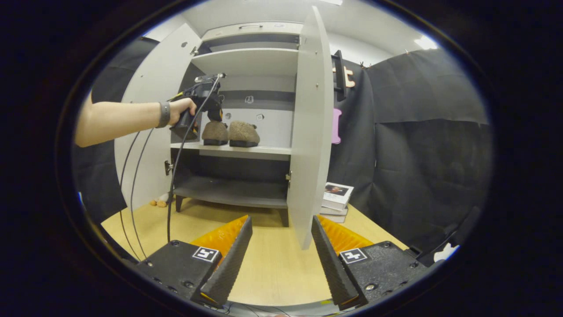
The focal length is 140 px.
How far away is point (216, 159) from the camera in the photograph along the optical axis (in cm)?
67.5

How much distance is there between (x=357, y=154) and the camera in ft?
3.176

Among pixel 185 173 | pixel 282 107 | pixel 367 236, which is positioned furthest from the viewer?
pixel 282 107

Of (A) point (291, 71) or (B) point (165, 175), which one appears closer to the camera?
(B) point (165, 175)

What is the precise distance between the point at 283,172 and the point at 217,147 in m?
0.372

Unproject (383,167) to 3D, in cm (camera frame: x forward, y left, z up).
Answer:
(88.8, -79.0, -5.0)

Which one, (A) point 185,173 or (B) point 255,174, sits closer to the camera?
(A) point 185,173

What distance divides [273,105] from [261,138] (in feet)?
0.660

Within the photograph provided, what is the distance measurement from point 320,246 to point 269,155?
598 millimetres

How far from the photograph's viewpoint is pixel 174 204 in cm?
49.5

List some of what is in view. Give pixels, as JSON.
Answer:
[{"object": "small toy", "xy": [160, 201]}]

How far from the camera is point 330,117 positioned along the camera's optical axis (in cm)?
17.9

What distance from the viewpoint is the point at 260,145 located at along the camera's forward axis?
0.696 m

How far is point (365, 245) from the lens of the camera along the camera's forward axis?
0.238 feet

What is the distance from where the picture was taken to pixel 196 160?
2.092ft

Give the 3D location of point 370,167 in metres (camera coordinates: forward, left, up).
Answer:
(0.979, -0.714, -0.052)

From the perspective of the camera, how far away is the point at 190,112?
0.821 feet

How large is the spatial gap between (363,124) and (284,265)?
109.7cm
